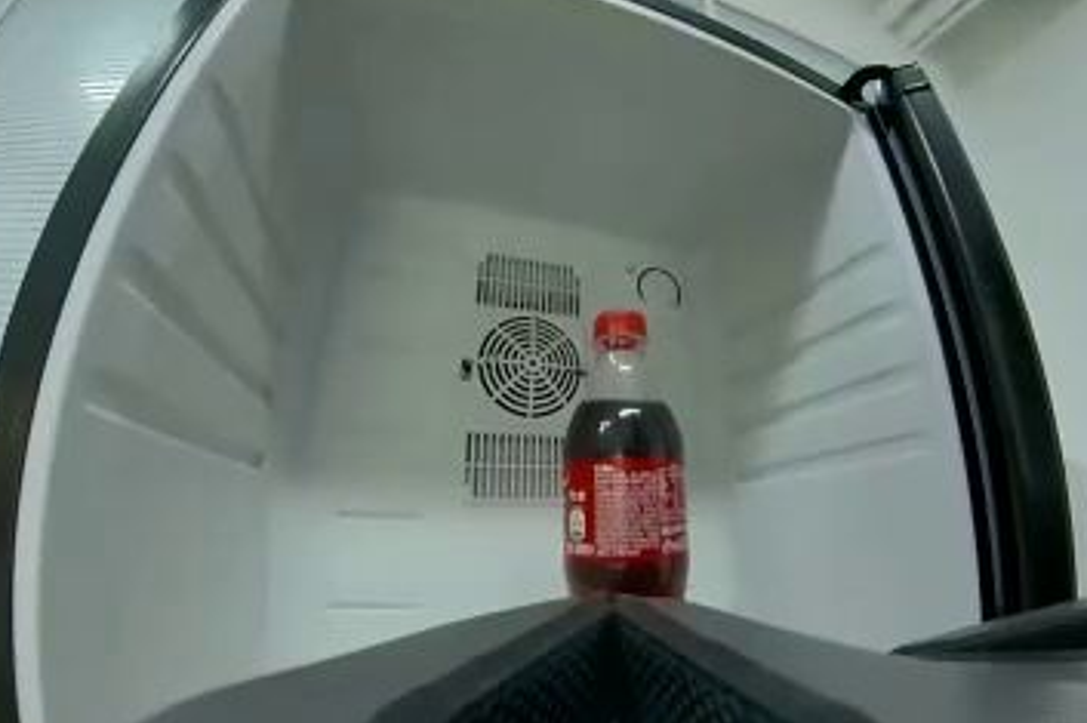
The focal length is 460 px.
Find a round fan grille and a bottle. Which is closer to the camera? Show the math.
Round fan grille: pixel (531, 367), depth ~ 35.4 cm
Bottle: pixel (620, 444), depth ~ 21.0 cm
Depths: 21.0 < 35.4
Answer: bottle
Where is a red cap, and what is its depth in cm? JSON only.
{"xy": [620, 330], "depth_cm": 24.3}
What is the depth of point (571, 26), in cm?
22.9
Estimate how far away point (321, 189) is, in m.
0.288
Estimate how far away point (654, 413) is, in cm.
22.2
